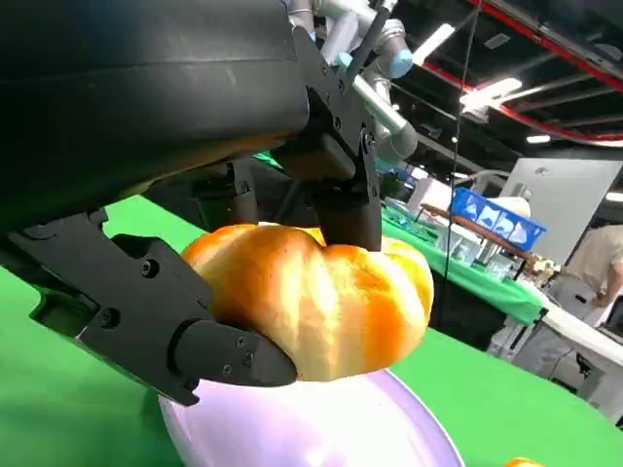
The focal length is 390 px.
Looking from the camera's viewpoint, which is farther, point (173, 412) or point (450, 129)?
point (450, 129)

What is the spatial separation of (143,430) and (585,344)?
112.1cm

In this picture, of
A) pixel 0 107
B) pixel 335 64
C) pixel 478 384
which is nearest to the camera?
pixel 0 107

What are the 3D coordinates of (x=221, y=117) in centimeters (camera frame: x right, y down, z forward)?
(-1.7, -2.1, 6.8)

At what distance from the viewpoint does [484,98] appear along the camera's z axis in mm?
5304

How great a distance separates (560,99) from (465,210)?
4.84 m

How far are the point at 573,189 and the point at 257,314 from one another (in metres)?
1.37

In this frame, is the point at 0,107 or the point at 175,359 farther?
the point at 175,359

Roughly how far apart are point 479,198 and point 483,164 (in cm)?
498.7

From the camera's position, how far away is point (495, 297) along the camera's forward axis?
2.885ft

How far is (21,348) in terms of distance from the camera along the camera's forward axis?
185 millimetres

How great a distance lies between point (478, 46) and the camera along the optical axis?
178.02 inches

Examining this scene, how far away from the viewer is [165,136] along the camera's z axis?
6.2 centimetres

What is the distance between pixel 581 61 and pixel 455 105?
1925mm

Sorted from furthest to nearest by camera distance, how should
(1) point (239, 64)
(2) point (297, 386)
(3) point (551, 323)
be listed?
1. (3) point (551, 323)
2. (2) point (297, 386)
3. (1) point (239, 64)

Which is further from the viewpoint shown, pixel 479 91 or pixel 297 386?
pixel 479 91

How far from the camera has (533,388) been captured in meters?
0.52

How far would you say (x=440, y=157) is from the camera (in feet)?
18.12

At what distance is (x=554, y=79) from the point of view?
4.51 meters

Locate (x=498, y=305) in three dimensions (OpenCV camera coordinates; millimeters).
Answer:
(421, 163, 883)

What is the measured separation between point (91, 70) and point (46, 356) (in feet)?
0.62

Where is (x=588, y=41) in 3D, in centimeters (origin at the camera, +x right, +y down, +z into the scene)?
(248.0, -177.6, 345.9)

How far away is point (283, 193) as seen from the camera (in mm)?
841
